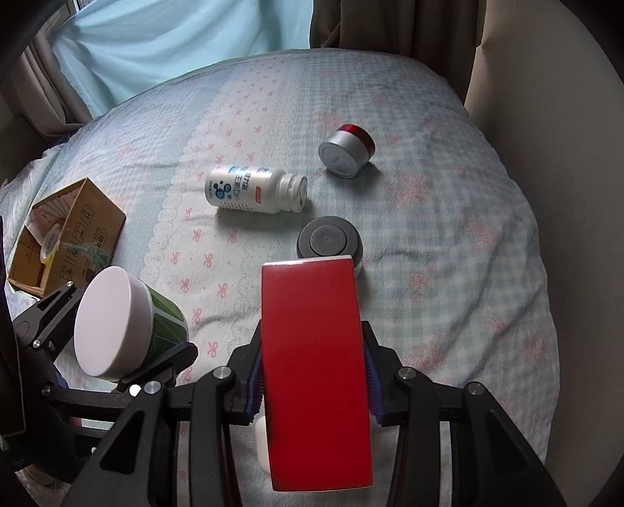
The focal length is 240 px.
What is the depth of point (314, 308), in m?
0.10
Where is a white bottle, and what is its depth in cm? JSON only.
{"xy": [250, 189], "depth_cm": 22.0}
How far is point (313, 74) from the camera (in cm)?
37.7
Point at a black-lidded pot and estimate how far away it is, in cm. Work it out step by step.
Position in the image: (328, 236)
Edge pixels: (301, 232), (363, 251)
Size in the image = √((363 - 301)² + (251 - 232)²) = 65 px
True size ≈ 5.2 cm
Distance = focal length · true size / size in the image = 240 · 5.2 / 65 = 19.2 cm
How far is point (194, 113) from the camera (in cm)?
36.1
